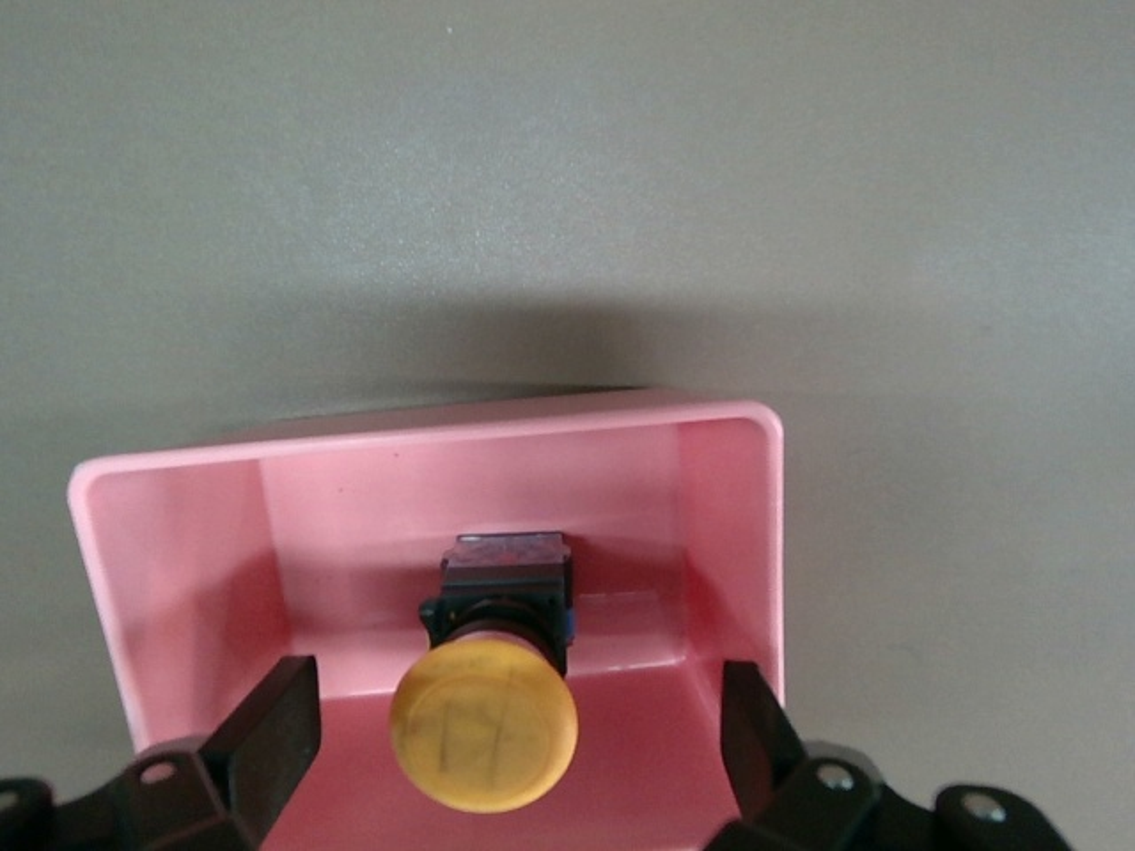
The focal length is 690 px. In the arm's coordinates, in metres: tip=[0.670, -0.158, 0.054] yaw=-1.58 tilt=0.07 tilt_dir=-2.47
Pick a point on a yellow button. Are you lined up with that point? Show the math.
Yellow button: at (483, 727)
Going straight down, the gripper lands at: (526, 678)
Offset right in the picture ≈ -0.008 m
Offset up in the picture ≈ 0.004 m
Picture right, in the arm's axes = (cos(yaw), sin(yaw)) = (cos(-1.58), sin(-1.58)) = (-0.009, -1.000)
Picture up, in the arm's axes = (-sin(yaw), cos(yaw)) = (1.000, -0.009)
Move = offset right · picture right + offset up · picture up = -0.008 · (-0.009, -1.000) + 0.004 · (1.000, -0.009) = (0.004, 0.008) m
New position = tip + move = (0.670, -0.158) + (0.004, 0.008) = (0.674, -0.150) m
Distance to move = √(0.004² + 0.008²) = 0.009 m
Lined up (within 0.02 m)? 0.009 < 0.02, so yes
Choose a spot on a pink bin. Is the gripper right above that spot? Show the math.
Pink bin: at (428, 428)
Going straight down, the gripper lands at: (526, 678)
Offset right in the picture ≈ -0.020 m
Offset up in the picture ≈ 0.062 m
Picture right, in the arm's axes = (cos(yaw), sin(yaw)) = (cos(-1.58), sin(-1.58)) = (-0.009, -1.000)
Picture up, in the arm's axes = (-sin(yaw), cos(yaw)) = (1.000, -0.009)
Move = offset right · picture right + offset up · picture up = -0.020 · (-0.009, -1.000) + 0.062 · (1.000, -0.009) = (0.062, 0.019) m
New position = tip + move = (0.670, -0.158) + (0.062, 0.019) = (0.732, -0.139) m
Distance to move = √(0.062² + 0.019²) = 0.065 m
Lined up (within 0.02 m)? 0.065 ≥ 0.02, so no
